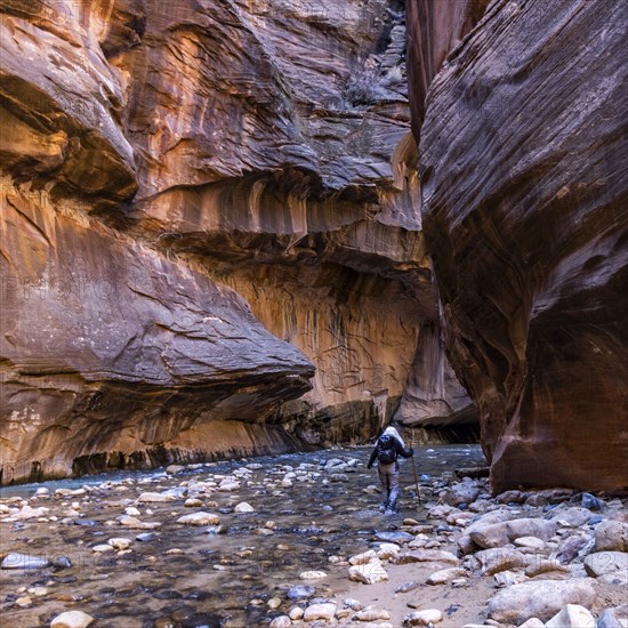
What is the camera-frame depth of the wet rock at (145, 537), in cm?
587.9
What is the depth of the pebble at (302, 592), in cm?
408.6
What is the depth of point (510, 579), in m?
3.754
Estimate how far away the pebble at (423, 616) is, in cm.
332.6
